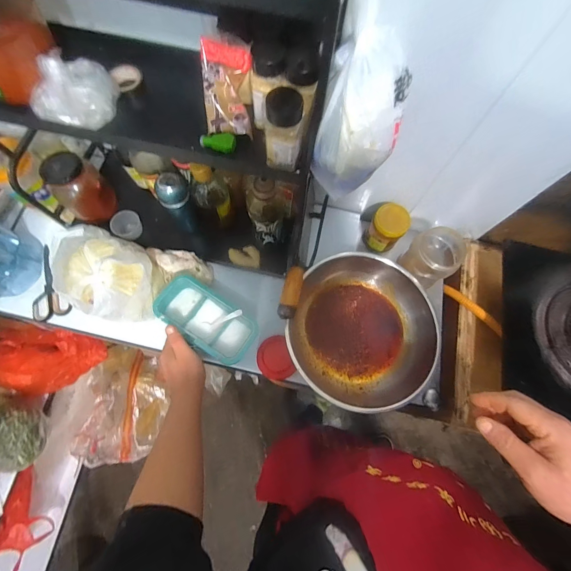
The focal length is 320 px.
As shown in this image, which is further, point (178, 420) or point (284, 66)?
point (178, 420)

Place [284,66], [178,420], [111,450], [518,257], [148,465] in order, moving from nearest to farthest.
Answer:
[284,66] < [148,465] < [178,420] < [518,257] < [111,450]

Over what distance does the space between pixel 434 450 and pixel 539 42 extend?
4.677 ft

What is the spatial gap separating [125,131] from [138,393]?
0.889m

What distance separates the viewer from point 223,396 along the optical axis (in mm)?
1373

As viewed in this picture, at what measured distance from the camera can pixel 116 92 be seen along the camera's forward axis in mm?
412

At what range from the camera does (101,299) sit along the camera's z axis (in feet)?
1.601

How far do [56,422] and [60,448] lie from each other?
9.5 cm

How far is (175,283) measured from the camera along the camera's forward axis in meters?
0.602

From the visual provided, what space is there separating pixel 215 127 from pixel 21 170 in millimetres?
424

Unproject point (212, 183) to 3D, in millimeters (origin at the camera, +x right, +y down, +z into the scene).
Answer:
(-132, -190, 574)

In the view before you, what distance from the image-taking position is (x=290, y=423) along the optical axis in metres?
1.319

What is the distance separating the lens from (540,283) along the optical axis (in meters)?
0.607

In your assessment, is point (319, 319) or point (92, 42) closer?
point (92, 42)

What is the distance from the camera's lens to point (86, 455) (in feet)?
3.634

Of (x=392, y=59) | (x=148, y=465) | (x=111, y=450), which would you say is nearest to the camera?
(x=392, y=59)

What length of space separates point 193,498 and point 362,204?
66.9cm

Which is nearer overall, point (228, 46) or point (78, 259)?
point (228, 46)

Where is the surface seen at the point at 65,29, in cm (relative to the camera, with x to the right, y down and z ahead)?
(-32.0, -37.5, 44.2)

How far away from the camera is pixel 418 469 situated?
409 mm

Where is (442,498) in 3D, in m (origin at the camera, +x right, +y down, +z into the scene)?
(0.165, 0.220, 0.349)

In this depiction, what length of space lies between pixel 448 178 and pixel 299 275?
0.361 meters

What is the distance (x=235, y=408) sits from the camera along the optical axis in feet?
4.525
